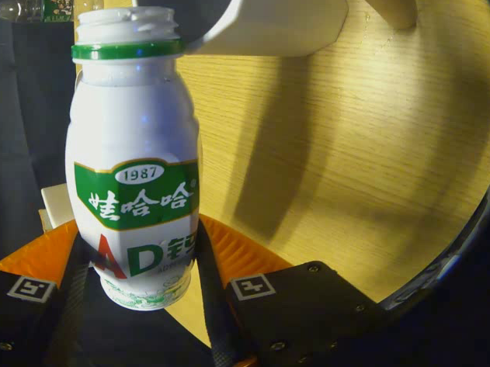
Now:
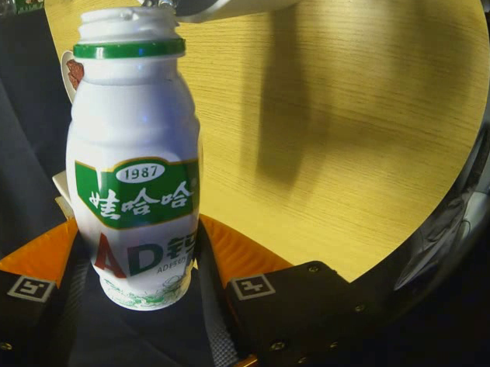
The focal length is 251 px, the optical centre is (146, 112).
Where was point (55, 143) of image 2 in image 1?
[54, 155]
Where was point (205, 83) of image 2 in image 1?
[206, 128]
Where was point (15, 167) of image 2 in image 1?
[8, 171]
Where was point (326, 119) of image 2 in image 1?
[324, 185]
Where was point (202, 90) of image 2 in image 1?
[203, 134]
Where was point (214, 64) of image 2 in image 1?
[218, 109]
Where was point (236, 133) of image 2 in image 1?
[225, 183]
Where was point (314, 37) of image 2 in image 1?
[328, 92]
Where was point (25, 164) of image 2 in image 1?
[19, 170]
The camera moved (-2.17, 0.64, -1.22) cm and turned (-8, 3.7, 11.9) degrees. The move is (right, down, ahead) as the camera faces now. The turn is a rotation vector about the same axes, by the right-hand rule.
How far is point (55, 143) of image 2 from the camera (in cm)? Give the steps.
Match in image 1: (54, 155)
Lens distortion: too large to triangulate
Depth: about 78.7 cm
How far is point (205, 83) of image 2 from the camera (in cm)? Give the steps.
Match in image 1: (206, 128)
Lens distortion: too large to triangulate
Depth: about 26.0 cm
